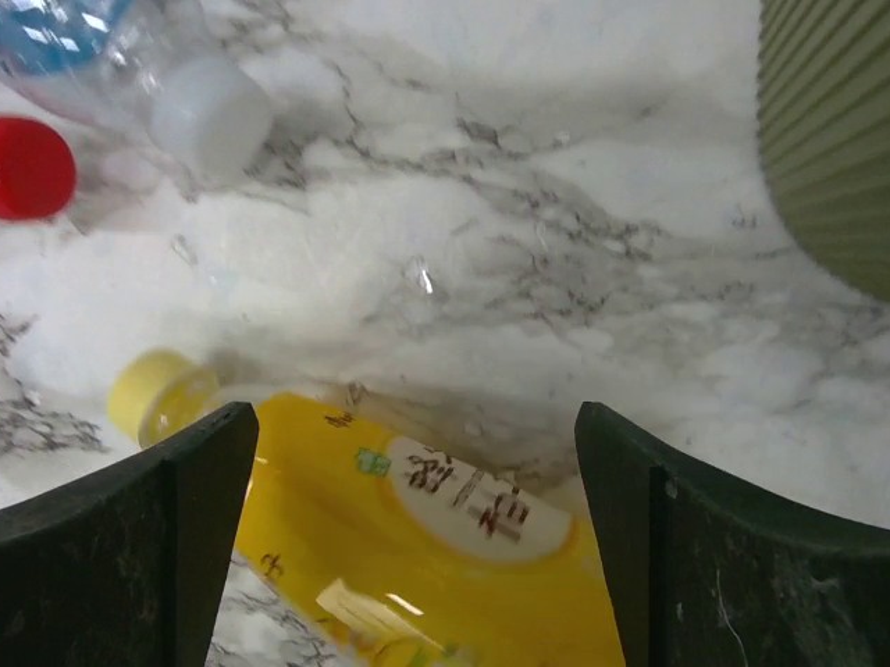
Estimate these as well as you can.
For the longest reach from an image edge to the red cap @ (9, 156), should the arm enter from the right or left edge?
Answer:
right
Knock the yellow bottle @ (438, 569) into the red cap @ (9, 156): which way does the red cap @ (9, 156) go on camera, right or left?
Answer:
left
